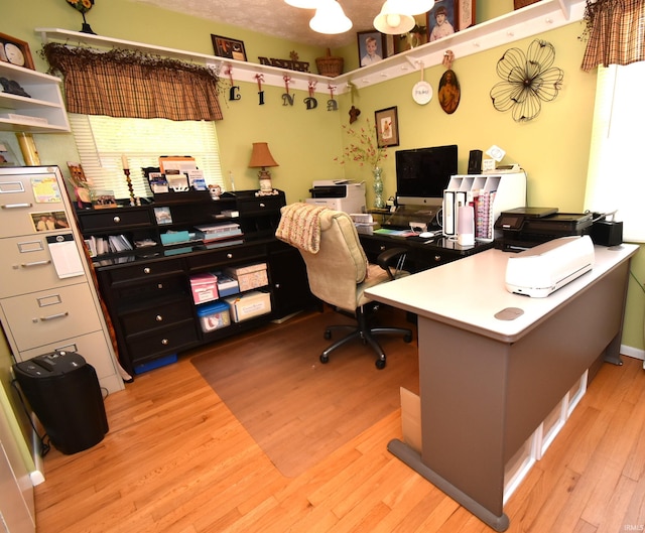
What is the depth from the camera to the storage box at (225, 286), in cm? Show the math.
Edges: (220, 271), (225, 297)
Real size across the view ≈ 21.6 cm
Size in the image = √((225 - 220)² + (297 - 271)²) = 26 px
Focal length ≈ 330 px
Distance from the camera = focal length · real size / size in the image = 330 · 21.6 / 26 = 274.2 cm
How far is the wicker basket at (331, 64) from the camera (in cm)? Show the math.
Edges: (328, 48), (328, 76)
Real size across the view ≈ 28.5 cm
Size in the image = 76 - 48 = 28 px
Distance from the camera = focal length · real size / size in the image = 330 · 28.5 / 28 = 335.9 cm
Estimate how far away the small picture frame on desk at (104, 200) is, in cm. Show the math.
Edges: (92, 199), (115, 199)
Real size across the view ≈ 16.5 cm
Size in the image = 115 - 92 = 23 px
Distance from the camera = focal length · real size / size in the image = 330 · 16.5 / 23 = 236.7 cm
